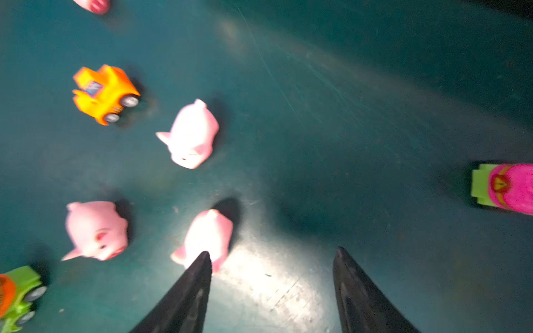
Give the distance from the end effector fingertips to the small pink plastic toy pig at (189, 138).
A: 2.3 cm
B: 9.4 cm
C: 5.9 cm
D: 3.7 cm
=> B
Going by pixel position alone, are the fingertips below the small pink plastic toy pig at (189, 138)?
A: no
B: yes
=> B
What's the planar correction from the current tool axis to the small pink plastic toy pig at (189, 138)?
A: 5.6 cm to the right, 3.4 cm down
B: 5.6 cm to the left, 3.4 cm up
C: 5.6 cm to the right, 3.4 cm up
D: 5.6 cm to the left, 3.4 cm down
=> B
